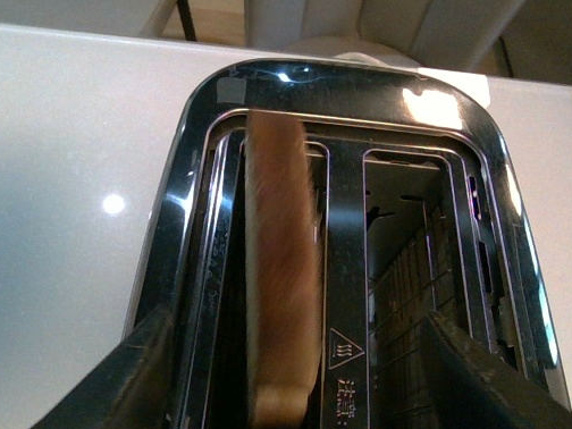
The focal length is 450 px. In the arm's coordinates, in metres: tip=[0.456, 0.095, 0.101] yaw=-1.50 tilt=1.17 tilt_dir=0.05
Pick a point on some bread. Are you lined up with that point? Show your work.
Bread: pixel (278, 275)
Spot straight below the gripper: (287, 344)
Error right in the picture ≈ -0.002 m
Error up in the picture ≈ 0.017 m
Picture right, in the arm's axes = (cos(yaw), sin(yaw)) = (cos(-1.50), sin(-1.50)) = (0.071, -0.997)
Picture up, in the arm's axes = (-sin(yaw), cos(yaw)) = (0.997, 0.071)
Move = error right × picture right + error up × picture up = -0.002 × (0.071, -0.997) + 0.017 × (0.997, 0.071) = (0.017, 0.003) m
New position = tip + move = (0.456, 0.095) + (0.017, 0.003) = (0.473, 0.098) m
Length of the move = √(0.017² + 0.003²) = 0.017 m
Lined up (within 0.02 m)? 0.017 < 0.02, so yes
